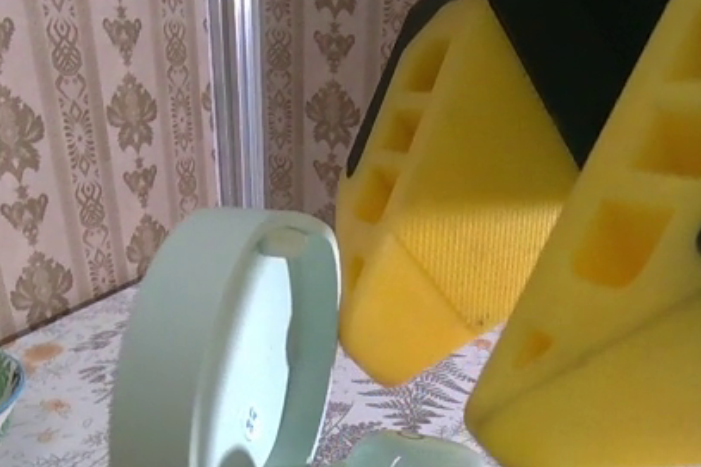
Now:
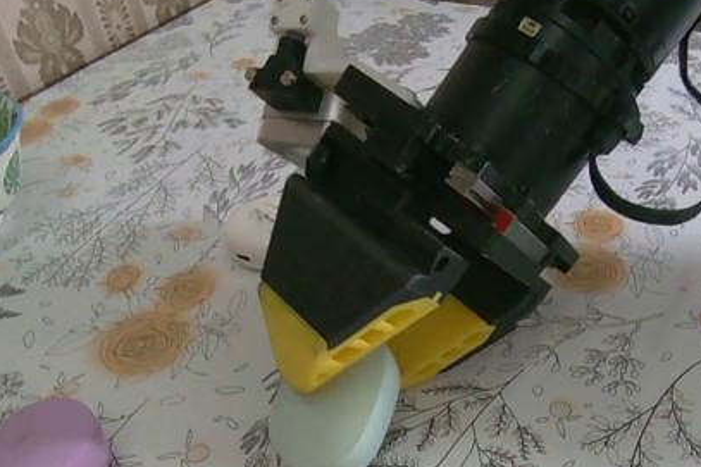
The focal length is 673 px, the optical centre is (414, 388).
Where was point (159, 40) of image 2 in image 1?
[137, 294]
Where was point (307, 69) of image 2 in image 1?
moved
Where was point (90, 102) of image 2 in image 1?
[72, 349]
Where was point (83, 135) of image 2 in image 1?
[64, 380]
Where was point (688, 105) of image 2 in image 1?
hidden
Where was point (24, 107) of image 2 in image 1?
[11, 350]
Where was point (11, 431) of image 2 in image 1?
out of view
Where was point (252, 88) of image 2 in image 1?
moved
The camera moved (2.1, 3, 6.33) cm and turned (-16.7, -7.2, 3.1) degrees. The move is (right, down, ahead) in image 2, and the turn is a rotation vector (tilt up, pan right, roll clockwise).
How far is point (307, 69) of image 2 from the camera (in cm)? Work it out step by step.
Match in image 1: it moved, so can't triangulate
Depth ~ 24.5 cm
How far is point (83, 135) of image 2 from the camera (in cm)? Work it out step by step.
Match in image 1: (64, 380)
Lens distortion: small
Without the rotation = (64, 380) rotated by (16.7, 7.2, -3.1) degrees = (149, 200)
Disparity in x = 149 - 83 = 66 px
Pixels from centre = 149 - 414 = -265 px
Depth = (focal length * move right - pixels from centre * move ahead) / disparity = (673 * 2.1 - (-265) * 6.33) / 66 = (1413.3 - (-1677.45)) / 66 = 3090.75 / 66 = 46.8 cm
